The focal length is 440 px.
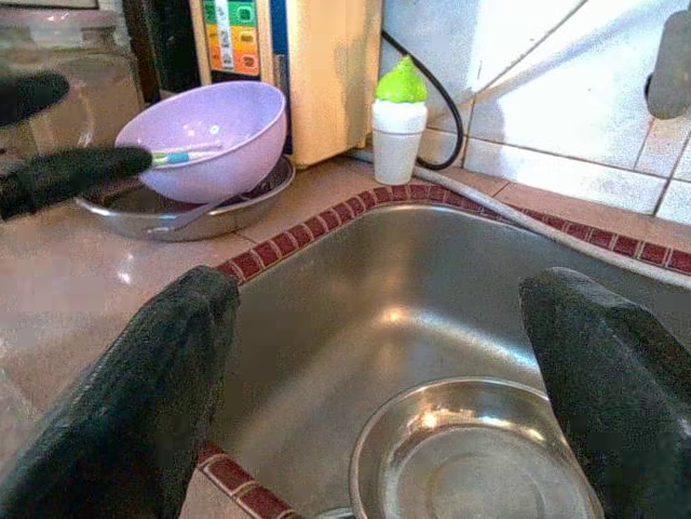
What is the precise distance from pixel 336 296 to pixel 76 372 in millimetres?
237

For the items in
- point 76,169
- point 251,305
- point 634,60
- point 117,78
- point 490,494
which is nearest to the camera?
point 76,169

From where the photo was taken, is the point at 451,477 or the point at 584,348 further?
the point at 451,477

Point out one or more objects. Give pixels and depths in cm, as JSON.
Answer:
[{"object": "green cap", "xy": [402, 83], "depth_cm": 39.6}]

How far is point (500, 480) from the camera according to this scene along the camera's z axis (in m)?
0.281

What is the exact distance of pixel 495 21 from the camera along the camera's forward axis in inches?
16.60

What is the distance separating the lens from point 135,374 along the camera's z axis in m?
0.060

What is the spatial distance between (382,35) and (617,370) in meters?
0.489

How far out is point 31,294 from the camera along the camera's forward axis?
0.887 ft

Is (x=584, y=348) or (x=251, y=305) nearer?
(x=584, y=348)

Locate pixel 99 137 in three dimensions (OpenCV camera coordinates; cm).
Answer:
(-24.6, -11.5, 42.9)

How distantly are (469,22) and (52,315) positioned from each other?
44.2cm

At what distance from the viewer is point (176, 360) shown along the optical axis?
0.066 m

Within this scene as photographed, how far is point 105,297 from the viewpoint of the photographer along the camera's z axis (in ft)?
0.888

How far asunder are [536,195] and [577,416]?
1.317 ft

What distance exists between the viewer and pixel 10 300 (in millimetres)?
265

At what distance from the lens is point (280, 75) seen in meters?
0.390

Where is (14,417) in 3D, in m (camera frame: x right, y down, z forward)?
(-0.149, 0.074, 0.193)
